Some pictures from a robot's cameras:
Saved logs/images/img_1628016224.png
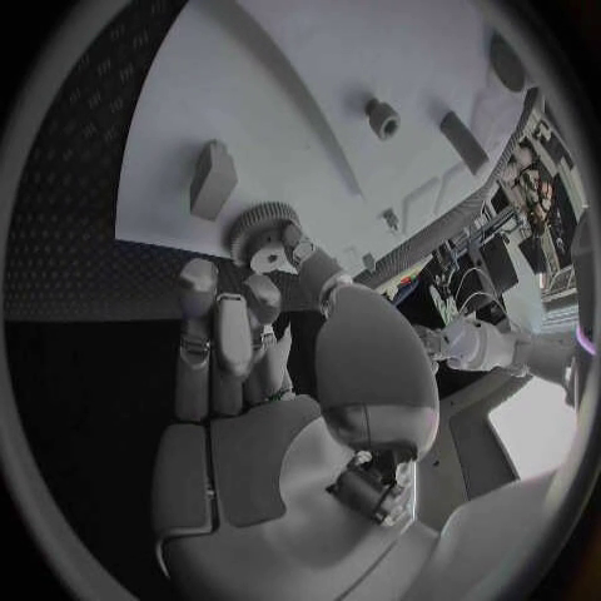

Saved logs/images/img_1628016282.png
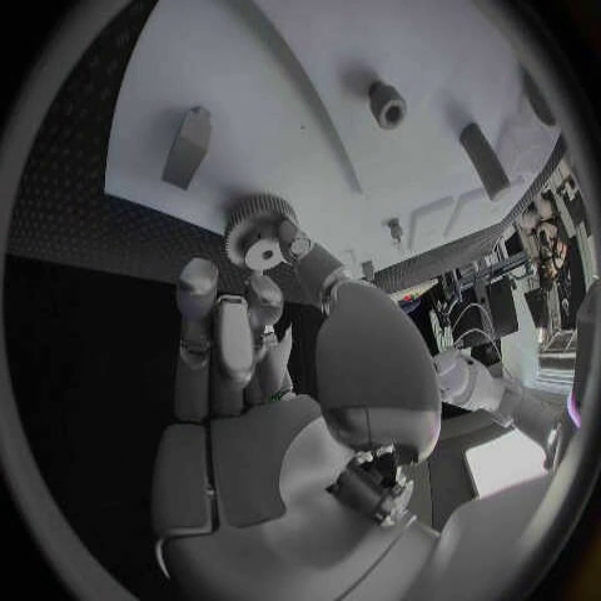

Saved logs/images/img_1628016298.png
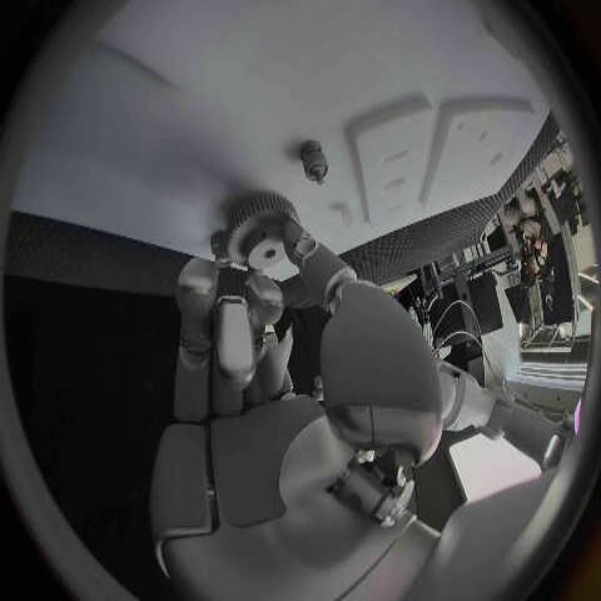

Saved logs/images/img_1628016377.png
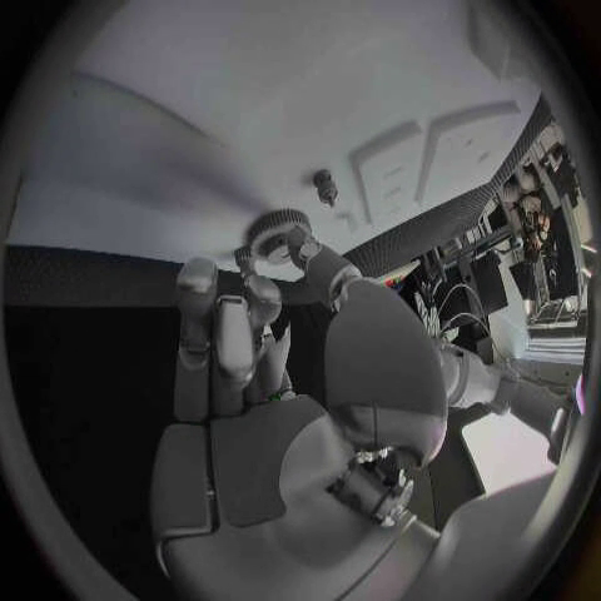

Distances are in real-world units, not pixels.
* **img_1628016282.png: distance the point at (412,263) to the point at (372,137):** 349mm
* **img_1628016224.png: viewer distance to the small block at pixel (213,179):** 53mm
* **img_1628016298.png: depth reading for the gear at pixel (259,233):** 116mm
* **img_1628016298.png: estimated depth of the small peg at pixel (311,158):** 79mm
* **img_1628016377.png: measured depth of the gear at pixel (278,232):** 133mm
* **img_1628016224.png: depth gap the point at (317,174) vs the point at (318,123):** 32mm
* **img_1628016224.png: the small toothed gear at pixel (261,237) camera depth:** 118mm
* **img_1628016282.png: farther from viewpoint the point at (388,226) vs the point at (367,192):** the point at (388,226)
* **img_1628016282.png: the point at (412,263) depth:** 329mm
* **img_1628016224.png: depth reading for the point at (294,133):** 72mm
